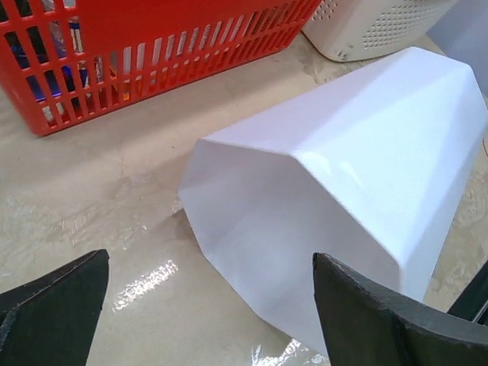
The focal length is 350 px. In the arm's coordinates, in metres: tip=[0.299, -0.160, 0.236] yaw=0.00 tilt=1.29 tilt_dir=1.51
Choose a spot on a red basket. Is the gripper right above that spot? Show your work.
Red basket: pixel (152, 39)
Where the gripper would land: (167, 320)
Offset right in the picture ≈ -0.042 m
Offset up in the picture ≈ 0.240 m
Picture right, in the arm's axes = (cos(yaw), sin(yaw)) = (cos(0.00), sin(0.00)) = (1.000, 0.000)
Picture up, in the arm's axes = (-sin(yaw), cos(yaw)) = (0.000, 1.000)
Move = offset right × picture right + offset up × picture up = -0.042 × (1.000, 0.000) + 0.240 × (0.000, 1.000) = (-0.042, 0.240) m
New position = tip + move = (0.299, -0.160) + (-0.042, 0.240) = (0.257, 0.080) m
Length of the move = √((-0.042)² + 0.240²) = 0.244 m
Lined up (within 0.02 m)? 0.244 ≥ 0.02, so no
